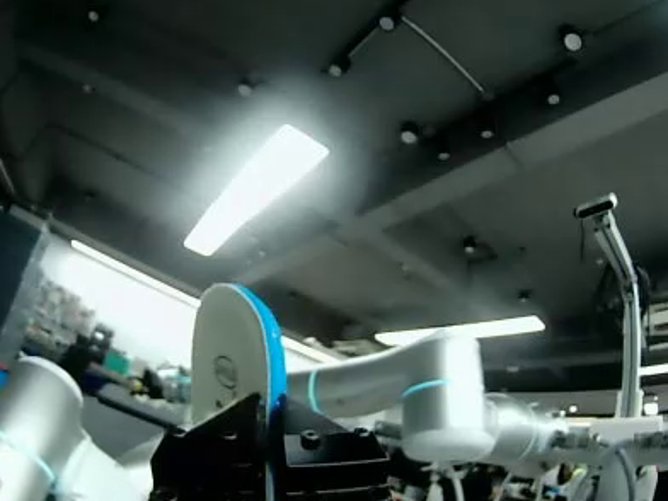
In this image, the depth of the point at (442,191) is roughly 2.3 m.
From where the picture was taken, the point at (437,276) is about 3.4 m away.
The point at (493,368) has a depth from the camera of 4.7 m.
